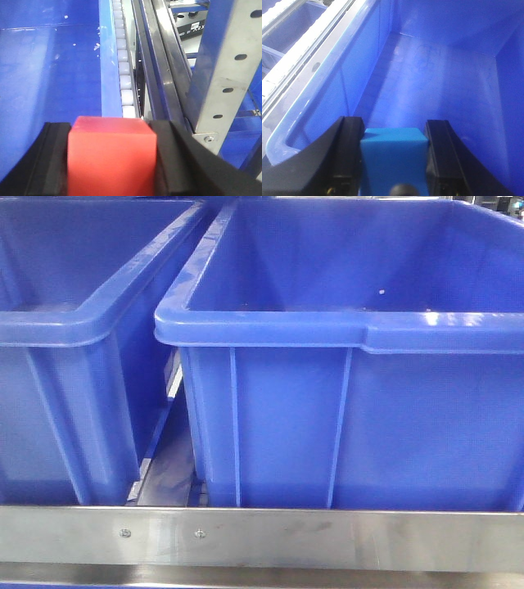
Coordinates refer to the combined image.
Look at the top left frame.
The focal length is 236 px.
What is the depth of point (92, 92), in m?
0.44
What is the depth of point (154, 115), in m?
0.41
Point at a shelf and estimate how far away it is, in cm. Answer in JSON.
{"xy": [124, 78], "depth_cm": 35.6}
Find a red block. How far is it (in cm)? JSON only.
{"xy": [111, 158], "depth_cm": 8.6}
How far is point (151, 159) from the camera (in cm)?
8.6
